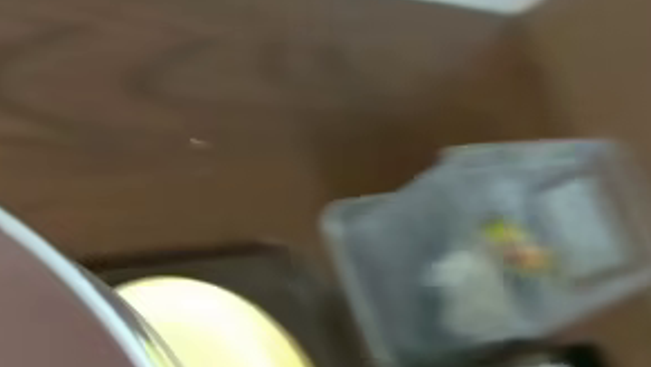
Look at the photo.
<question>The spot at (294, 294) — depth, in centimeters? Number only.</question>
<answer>47.3</answer>
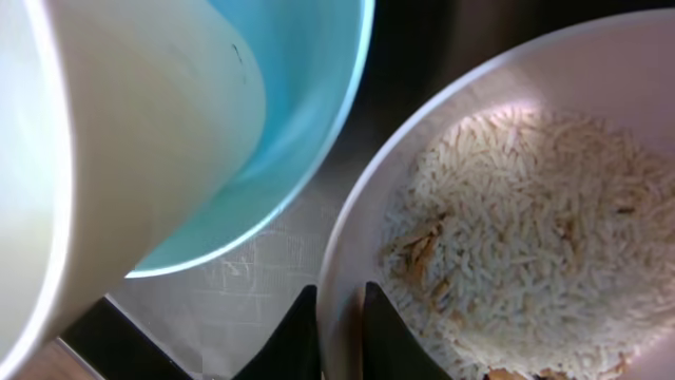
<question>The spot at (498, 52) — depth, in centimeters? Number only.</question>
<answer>10.3</answer>
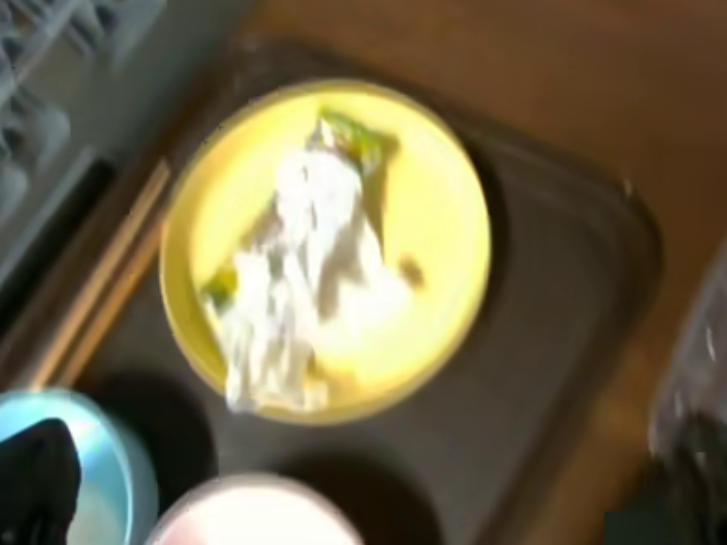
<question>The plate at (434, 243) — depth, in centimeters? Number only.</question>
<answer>32.6</answer>
